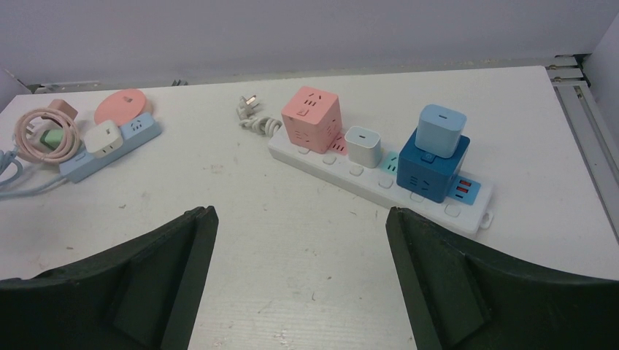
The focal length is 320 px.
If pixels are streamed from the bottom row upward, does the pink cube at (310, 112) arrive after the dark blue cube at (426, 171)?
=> Yes
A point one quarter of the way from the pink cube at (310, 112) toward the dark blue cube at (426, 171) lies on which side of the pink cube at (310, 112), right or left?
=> Right
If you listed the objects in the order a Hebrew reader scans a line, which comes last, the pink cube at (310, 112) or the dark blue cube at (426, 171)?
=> The pink cube
